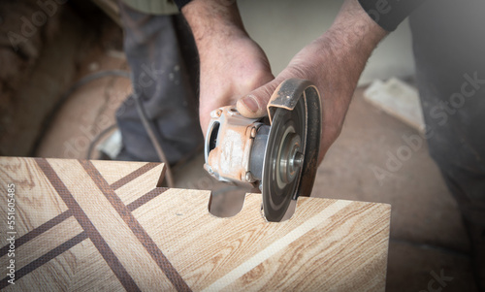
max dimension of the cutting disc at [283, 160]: 123mm
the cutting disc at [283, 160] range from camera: 491mm
